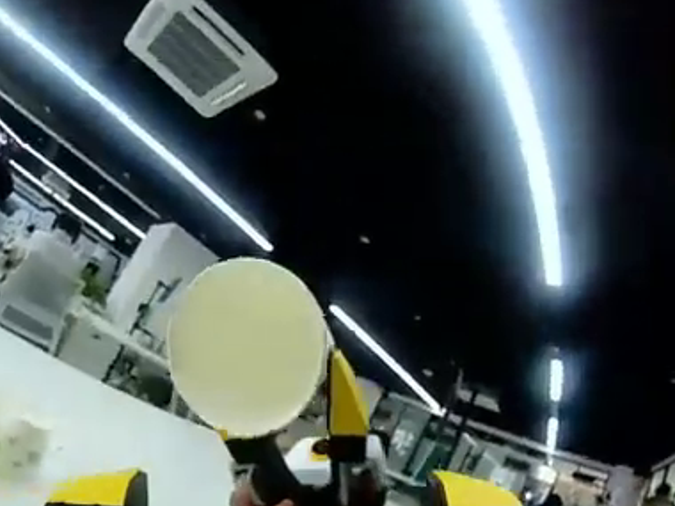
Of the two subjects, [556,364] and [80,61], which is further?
[556,364]

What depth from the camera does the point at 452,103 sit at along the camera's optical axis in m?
1.974

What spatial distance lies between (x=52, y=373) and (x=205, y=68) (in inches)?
87.86

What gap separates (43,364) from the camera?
69.4 centimetres

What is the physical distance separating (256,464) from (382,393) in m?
6.010

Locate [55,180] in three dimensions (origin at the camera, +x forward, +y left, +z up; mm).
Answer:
(4407, 4110, 1263)

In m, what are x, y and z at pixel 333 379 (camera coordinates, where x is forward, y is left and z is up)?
(0.189, 0.002, -0.065)

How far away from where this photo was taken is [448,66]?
178.6 cm

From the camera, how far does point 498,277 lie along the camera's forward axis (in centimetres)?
300.4

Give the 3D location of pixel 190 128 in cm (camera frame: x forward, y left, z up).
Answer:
(320.7, 132.4, 120.3)

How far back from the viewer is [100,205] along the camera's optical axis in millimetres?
4808

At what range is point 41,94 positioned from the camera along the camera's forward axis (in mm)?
3651

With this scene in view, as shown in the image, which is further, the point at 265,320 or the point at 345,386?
the point at 345,386

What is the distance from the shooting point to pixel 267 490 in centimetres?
19.5

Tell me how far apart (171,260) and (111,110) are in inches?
85.58

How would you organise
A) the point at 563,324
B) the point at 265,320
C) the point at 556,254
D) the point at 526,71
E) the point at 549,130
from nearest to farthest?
the point at 265,320 < the point at 526,71 < the point at 549,130 < the point at 556,254 < the point at 563,324

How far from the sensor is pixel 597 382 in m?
3.327

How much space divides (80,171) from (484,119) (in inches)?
213.32

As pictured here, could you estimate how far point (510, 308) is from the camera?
10.627 feet

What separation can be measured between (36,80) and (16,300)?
12.114ft

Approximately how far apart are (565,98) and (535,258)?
4.540ft

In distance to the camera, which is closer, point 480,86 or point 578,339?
point 480,86

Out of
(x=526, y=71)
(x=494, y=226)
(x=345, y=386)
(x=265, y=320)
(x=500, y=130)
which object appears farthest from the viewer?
(x=494, y=226)
